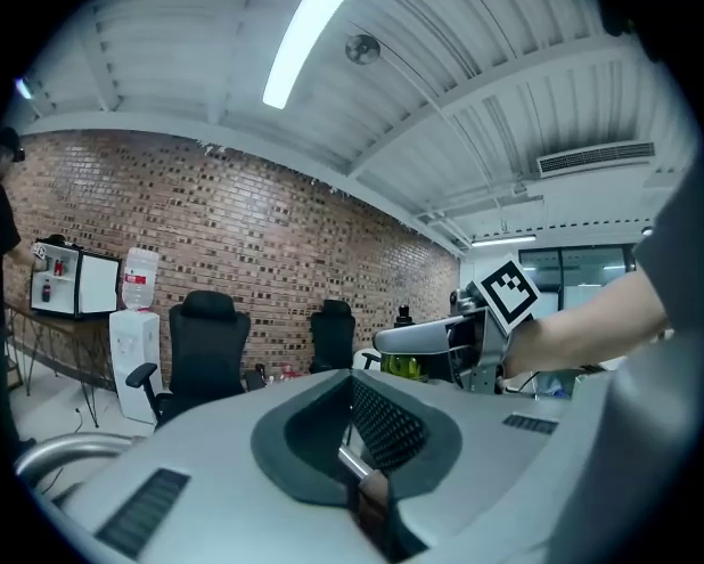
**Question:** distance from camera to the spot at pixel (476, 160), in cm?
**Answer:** 219.9 centimeters

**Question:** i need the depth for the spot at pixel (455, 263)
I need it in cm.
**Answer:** 537.2 centimeters

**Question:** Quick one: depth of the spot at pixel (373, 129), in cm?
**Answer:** 214.9 centimeters

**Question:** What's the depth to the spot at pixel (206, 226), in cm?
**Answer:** 179.4 centimeters

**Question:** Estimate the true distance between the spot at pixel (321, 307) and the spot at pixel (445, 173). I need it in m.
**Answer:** 3.371 meters

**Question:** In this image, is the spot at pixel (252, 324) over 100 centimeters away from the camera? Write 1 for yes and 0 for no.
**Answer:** 1

